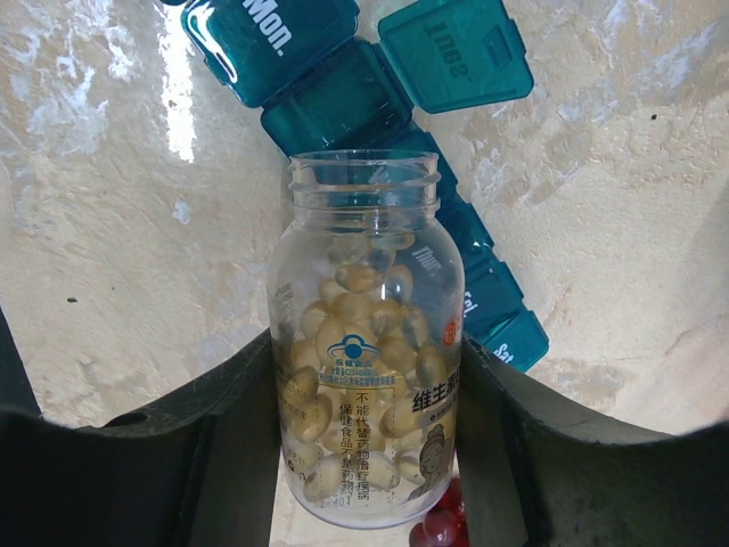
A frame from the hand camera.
In this image, the depth of the uncapped bottle at pixel [365, 331] is roughly 0.099 m.
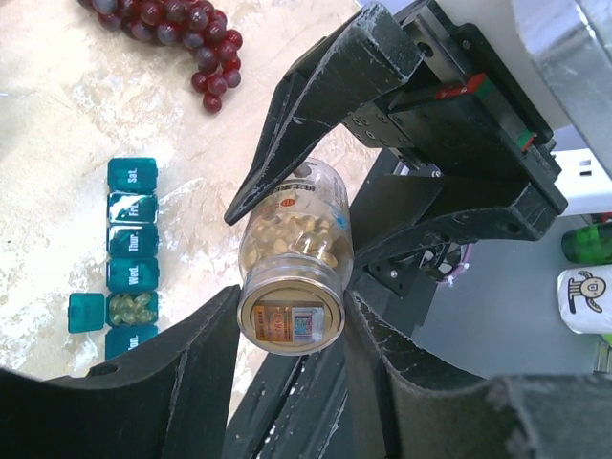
In this image, the depth of the teal pill-organiser strip at pixel [129, 245] is roughly 0.312 m.
